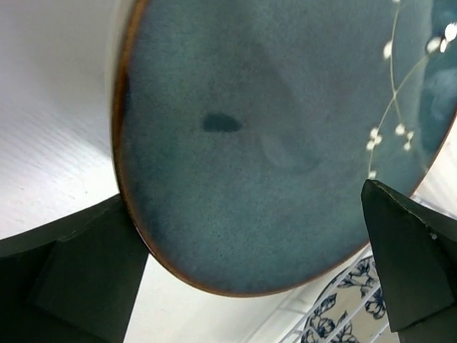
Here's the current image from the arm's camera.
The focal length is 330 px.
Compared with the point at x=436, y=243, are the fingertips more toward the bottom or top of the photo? The fingertips are nearer the top of the photo than the point at x=436, y=243.
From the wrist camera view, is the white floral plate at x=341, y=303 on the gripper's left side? no
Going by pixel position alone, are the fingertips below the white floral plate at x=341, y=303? No.
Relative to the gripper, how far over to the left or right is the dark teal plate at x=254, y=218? From here, 0.3 cm left.
